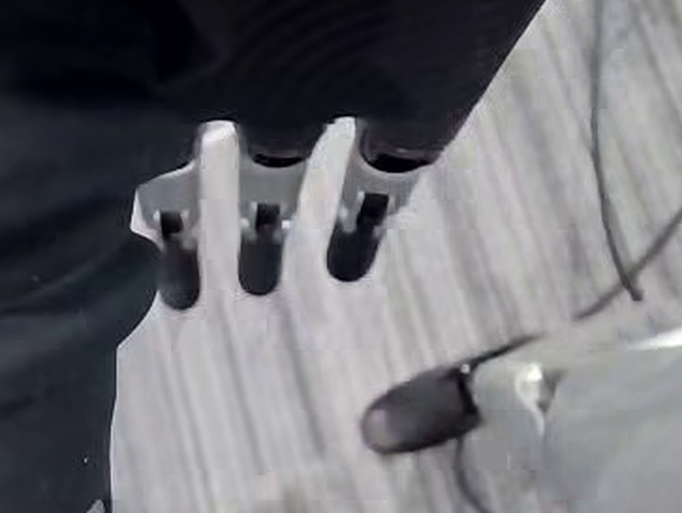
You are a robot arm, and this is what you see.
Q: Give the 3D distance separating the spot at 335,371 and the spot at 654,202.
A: Just about 0.362 m.
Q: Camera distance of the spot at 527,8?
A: The depth is 0.084 m.
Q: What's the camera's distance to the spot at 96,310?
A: The spot at 96,310 sits about 0.061 m away.
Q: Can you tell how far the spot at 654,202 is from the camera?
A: About 0.633 m from the camera.
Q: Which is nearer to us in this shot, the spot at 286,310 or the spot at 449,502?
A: It looks like the spot at 449,502 is nearer.
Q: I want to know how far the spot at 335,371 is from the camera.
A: Approximately 0.654 m.
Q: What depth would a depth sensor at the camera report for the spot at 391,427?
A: I'd estimate 0.615 m.
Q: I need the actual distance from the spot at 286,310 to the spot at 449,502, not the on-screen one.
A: Estimated: 0.281 m.
